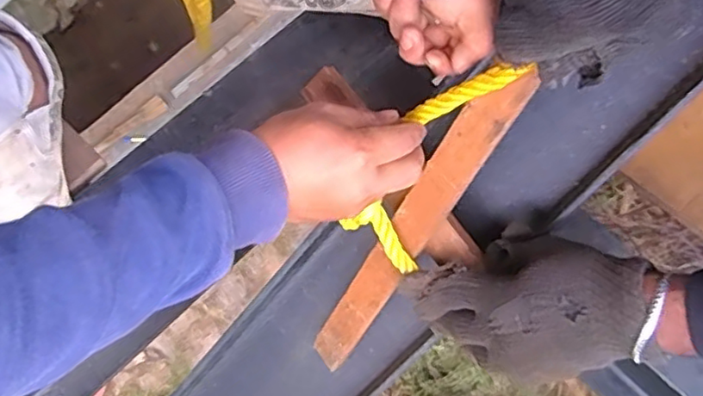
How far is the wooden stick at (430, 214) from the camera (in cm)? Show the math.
Edges: (535, 67), (327, 368)
Real size ~ 30.0 cm
Apparent size = sqrt((535 - 327)**2 + (368 - 67)**2) = 366 px
Focal length ~ 620 px
Depth = focal length * real size / apparent size = 620 * 30.0 / 366 = 50.8 cm
